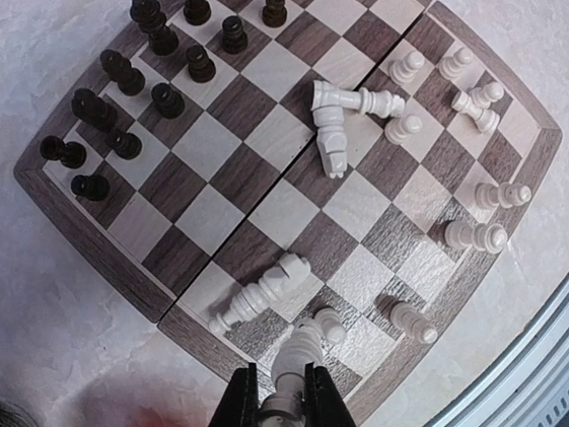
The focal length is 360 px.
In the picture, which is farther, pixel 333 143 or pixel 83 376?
pixel 83 376

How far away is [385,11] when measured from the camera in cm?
20.6

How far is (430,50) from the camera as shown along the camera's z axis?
208 millimetres

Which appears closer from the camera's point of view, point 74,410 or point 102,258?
point 102,258

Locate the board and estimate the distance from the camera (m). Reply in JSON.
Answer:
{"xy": [251, 176], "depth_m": 0.200}

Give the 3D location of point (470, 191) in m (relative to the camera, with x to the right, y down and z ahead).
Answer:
(0.119, -0.014, 0.209)

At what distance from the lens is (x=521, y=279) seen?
0.238 meters

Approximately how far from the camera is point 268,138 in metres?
0.201

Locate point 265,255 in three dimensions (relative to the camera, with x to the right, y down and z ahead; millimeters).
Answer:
(-11, 23, 200)

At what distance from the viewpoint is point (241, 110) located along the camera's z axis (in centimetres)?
20.0

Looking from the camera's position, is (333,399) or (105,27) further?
(105,27)

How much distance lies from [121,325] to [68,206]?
8.7 centimetres

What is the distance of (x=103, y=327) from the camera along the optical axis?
0.218m

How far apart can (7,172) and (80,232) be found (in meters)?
0.098

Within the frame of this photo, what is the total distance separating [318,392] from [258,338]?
12.6 cm

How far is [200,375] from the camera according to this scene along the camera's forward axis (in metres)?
0.223

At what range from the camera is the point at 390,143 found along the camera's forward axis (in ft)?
0.673

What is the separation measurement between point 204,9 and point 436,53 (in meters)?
0.152
